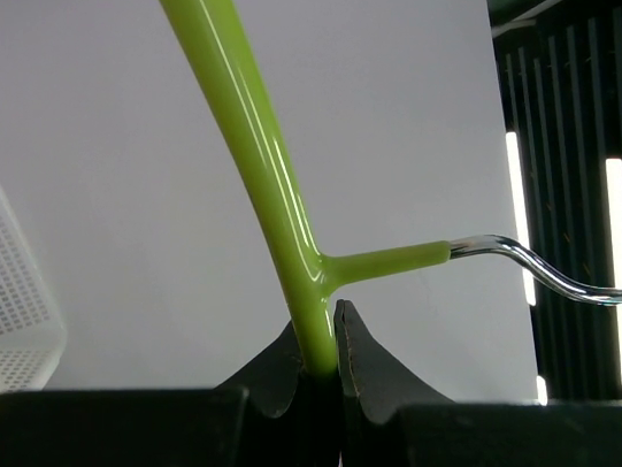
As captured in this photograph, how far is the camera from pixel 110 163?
75.2 centimetres

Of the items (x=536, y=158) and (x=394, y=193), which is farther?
(x=536, y=158)

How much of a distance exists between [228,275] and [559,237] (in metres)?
2.27

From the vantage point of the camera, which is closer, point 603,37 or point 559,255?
point 603,37

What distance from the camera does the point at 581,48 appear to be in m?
2.06

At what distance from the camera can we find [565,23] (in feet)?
7.00

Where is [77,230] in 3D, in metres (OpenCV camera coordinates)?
(-0.393, -0.004, 0.763)

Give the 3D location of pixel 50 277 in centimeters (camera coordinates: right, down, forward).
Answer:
(-44.5, 7.6, 77.0)

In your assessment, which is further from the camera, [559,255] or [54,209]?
[559,255]

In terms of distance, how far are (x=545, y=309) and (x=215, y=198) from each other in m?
2.59

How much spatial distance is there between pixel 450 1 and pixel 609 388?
2302 millimetres

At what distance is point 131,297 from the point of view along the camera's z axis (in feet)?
2.58

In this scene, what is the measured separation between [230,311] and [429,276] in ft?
1.20

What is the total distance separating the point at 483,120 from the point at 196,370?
0.68 metres

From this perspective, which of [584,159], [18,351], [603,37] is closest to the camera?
[18,351]

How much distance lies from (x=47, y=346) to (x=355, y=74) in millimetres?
677

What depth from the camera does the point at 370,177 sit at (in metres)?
0.79

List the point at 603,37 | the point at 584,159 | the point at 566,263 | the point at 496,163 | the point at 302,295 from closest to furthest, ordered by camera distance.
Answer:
the point at 302,295
the point at 496,163
the point at 603,37
the point at 584,159
the point at 566,263

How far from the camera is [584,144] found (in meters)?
2.13

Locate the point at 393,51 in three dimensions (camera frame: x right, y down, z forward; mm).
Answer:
(140, -306, 760)

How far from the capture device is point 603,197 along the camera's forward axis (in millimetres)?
2077

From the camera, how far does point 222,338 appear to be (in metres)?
0.81

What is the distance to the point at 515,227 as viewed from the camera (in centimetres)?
81.8
